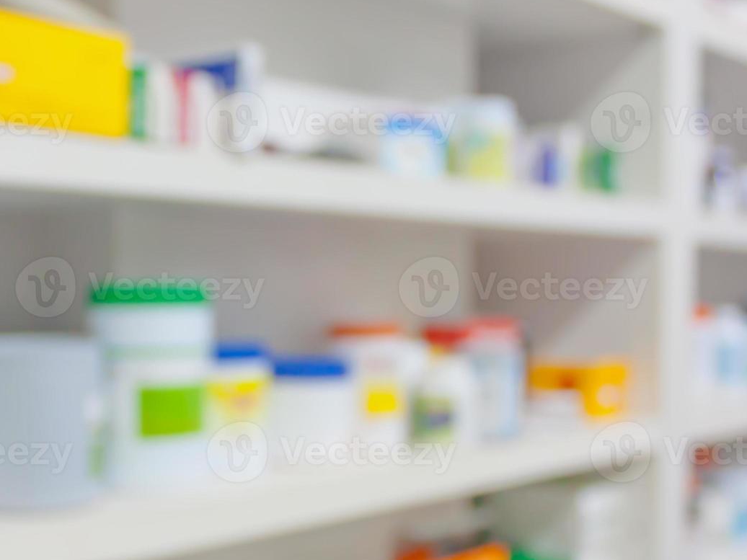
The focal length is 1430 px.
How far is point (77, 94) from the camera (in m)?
0.943
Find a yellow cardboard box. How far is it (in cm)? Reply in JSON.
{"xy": [40, 72], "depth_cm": 92.9}
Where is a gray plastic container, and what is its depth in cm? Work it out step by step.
Position in the image: (38, 421)
Opposite edges: (36, 334), (38, 508)
Span in the image = √((38 − 36)² + (508 − 334)²) = 174 px
Actual span ≈ 11.2 cm
Distance = focal length × actual span / span in the image = 1430 × 11.2 / 174 = 92.0 cm
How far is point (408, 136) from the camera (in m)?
1.188
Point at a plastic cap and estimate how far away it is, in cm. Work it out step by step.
Position in the image: (148, 291)
Opposite edges: (91, 293), (204, 291)
Span in the image = √((204 − 91)² + (293 − 291)²) = 113 px
Actual span ≈ 7.9 cm
Distance = focal length × actual span / span in the image = 1430 × 7.9 / 113 = 100.0 cm
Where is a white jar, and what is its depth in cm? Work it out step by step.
Position in the image: (156, 379)
Opposite edges: (149, 280), (162, 484)
Span in the image = √((162 − 149)² + (484 − 280)²) = 204 px
Actual span ≈ 14.3 cm
Distance = focal length × actual span / span in the image = 1430 × 14.3 / 204 = 100.2 cm
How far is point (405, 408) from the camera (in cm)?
123.2
